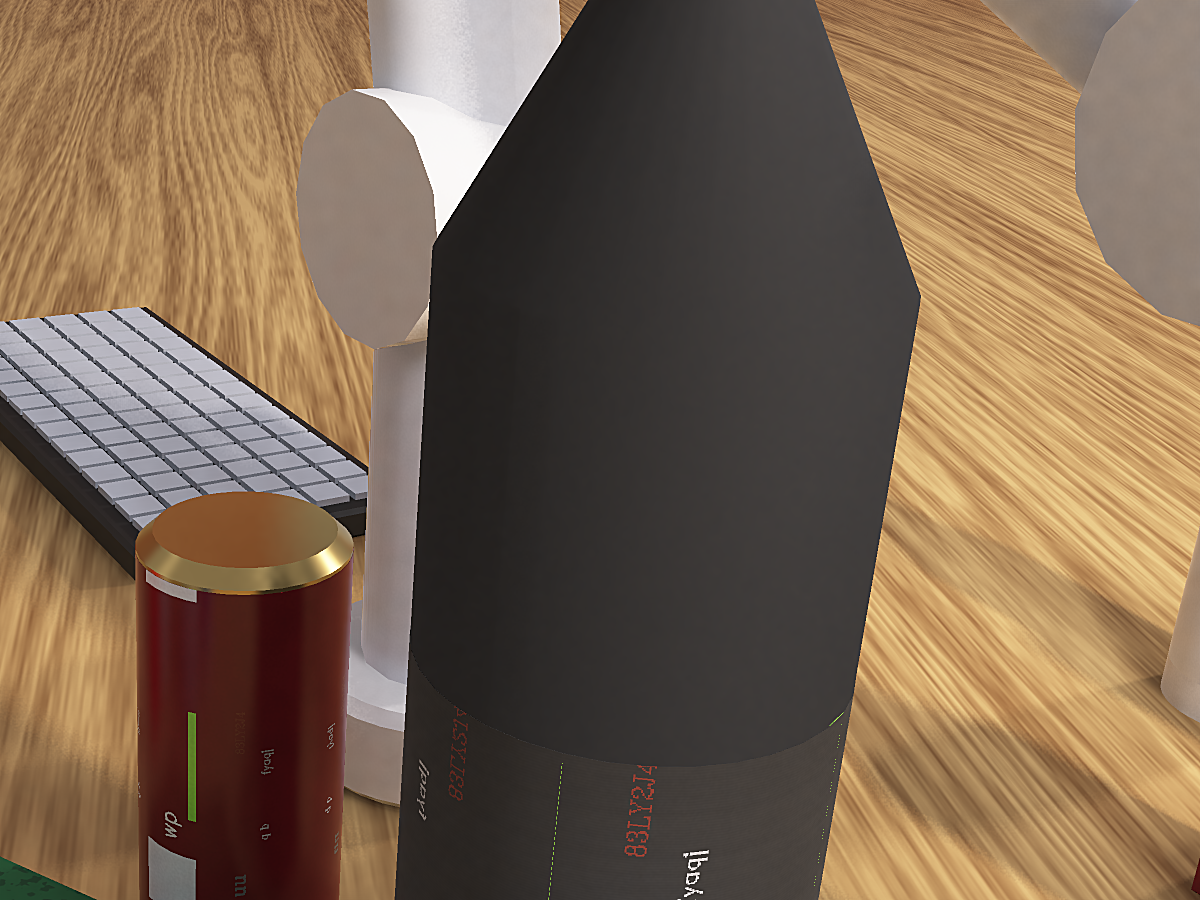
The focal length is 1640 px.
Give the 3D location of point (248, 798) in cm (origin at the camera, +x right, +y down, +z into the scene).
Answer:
(-8.7, 8.6, 40.6)

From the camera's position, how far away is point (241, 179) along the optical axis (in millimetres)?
1314

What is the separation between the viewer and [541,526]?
27.3 centimetres

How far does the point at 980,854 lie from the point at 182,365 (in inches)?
19.58

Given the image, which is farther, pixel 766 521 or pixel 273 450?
pixel 273 450

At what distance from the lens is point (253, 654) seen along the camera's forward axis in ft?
1.28

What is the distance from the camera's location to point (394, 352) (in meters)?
0.50

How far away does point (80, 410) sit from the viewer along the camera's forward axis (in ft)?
2.56

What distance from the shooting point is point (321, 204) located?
49.6cm

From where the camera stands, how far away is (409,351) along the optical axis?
498 millimetres

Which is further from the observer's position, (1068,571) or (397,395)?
(1068,571)

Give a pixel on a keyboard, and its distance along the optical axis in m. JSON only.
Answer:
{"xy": [154, 426], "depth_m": 0.771}

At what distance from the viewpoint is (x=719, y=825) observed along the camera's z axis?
29.3 cm

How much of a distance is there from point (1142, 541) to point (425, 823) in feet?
1.86

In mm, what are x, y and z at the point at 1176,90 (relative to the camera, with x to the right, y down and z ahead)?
(115, -72, 329)

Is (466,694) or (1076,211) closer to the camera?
(466,694)

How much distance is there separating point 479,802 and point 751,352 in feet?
0.33

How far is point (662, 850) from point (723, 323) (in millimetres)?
98
